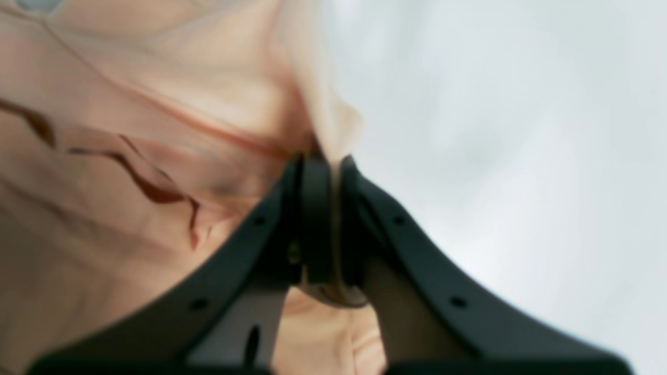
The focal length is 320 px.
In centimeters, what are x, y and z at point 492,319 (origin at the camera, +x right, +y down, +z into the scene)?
(2.8, 2.3, 5.5)

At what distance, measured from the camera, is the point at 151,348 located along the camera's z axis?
1.88 inches

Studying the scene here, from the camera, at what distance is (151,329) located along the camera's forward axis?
5.2cm

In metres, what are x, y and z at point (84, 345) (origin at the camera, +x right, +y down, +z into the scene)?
(-0.039, 0.025, 0.048)

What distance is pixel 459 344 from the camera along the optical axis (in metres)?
0.050

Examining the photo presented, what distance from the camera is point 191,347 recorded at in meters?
0.048

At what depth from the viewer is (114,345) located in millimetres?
48

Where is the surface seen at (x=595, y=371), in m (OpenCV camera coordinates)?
(0.033, 0.023, 0.040)

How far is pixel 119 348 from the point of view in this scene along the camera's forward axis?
0.156 feet

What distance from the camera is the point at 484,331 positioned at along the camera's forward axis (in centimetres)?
5.2

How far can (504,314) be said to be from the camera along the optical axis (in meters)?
0.056

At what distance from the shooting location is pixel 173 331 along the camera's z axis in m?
0.052
